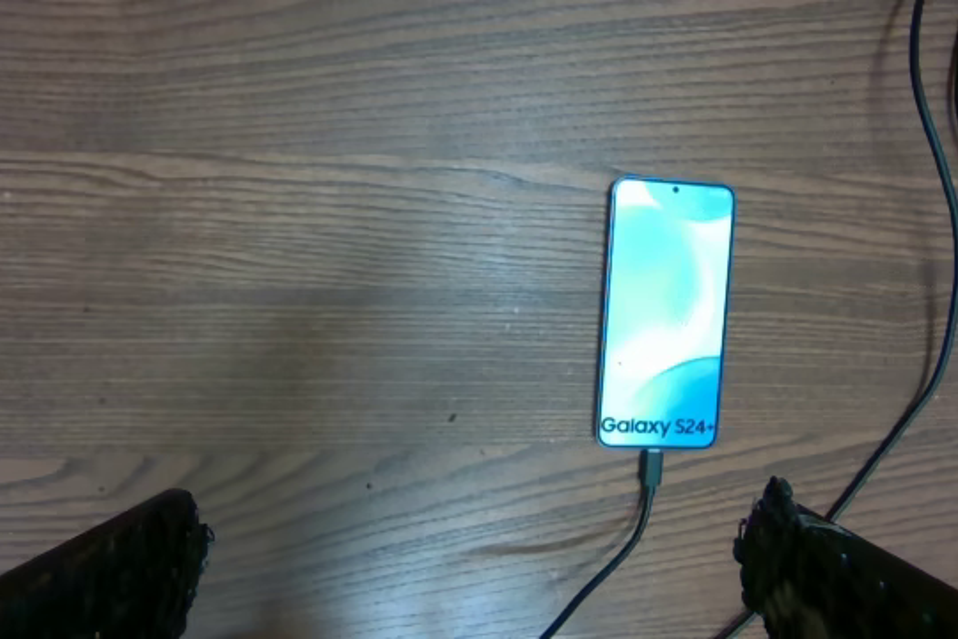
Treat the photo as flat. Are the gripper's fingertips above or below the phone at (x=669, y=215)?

Below

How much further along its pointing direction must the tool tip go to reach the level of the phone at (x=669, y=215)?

0.256 meters

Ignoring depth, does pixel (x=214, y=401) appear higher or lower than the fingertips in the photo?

Higher

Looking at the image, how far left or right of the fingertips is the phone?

Right by 0.108 meters

